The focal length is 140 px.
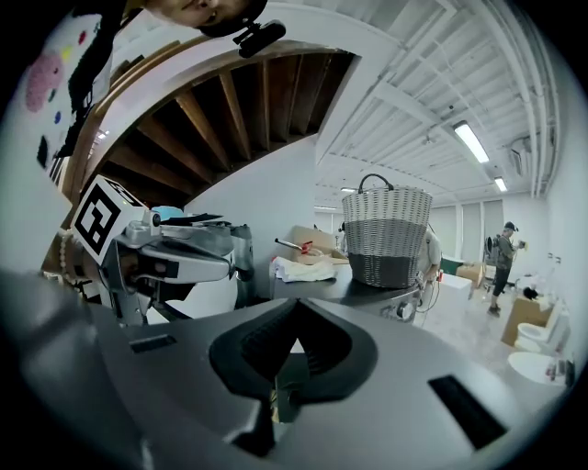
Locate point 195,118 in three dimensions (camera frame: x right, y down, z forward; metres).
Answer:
(-0.708, -0.784, 0.660)

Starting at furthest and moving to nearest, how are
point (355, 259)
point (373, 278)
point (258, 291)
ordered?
point (258, 291) → point (355, 259) → point (373, 278)

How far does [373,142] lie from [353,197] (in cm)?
224.5

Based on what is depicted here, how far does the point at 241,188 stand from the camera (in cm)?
165.9

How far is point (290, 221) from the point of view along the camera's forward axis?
6.098 feet

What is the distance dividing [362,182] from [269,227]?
1.42m

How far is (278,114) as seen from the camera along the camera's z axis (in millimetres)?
1173

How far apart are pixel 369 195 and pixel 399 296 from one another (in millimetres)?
408

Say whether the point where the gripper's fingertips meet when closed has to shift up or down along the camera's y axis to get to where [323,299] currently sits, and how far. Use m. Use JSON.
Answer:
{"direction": "down", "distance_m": 0.175}

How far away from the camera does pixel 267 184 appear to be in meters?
1.73

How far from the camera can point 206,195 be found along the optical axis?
1.57 m

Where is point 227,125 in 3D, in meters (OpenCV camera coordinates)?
(-0.606, -0.922, 0.941)

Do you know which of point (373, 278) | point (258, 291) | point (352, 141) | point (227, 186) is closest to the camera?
point (373, 278)

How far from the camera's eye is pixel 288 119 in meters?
1.26

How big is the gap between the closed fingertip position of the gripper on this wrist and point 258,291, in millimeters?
1984

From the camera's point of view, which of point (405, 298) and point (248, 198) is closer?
point (405, 298)

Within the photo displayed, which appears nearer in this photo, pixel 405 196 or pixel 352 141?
pixel 405 196

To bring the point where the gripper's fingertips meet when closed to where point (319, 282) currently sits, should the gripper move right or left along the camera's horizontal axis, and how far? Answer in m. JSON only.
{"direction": "right", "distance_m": 0.104}

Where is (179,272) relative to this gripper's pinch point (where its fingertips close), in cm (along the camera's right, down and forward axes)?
(-11.2, -1.2, 0.5)

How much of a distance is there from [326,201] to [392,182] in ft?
8.10

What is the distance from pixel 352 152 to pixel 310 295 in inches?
112.81

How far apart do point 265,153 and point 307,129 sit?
72.6 cm

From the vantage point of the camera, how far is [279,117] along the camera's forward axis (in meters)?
1.23

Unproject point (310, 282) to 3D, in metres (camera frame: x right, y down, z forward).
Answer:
(0.059, 0.224, 0.591)

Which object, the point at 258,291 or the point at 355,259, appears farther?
the point at 258,291

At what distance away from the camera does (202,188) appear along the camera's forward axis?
5.011 ft

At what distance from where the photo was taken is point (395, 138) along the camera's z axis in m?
1.70
